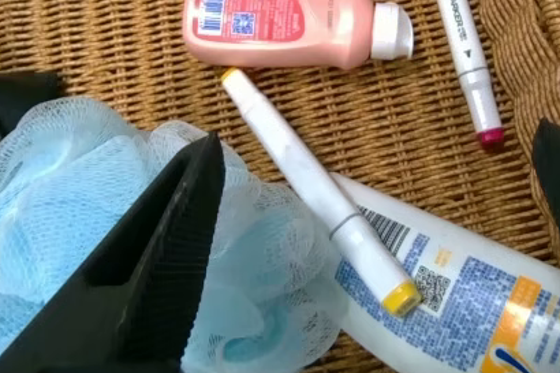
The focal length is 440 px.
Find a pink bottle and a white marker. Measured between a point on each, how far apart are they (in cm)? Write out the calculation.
Pink bottle: pixel (271, 17), depth ~ 21.7 cm
White marker: pixel (365, 252), depth ~ 16.7 cm
Gap across the image ~ 11.4 cm
Depth gap = 21.7 - 16.7 = 5.0 cm
Total distance = sqrt(gap across the image**2 + depth gap**2) = sqrt(11.4**2 + 5.0**2) = 12.4 cm
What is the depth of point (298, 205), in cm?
14.4
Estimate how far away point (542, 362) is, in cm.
13.7
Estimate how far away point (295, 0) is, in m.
0.22
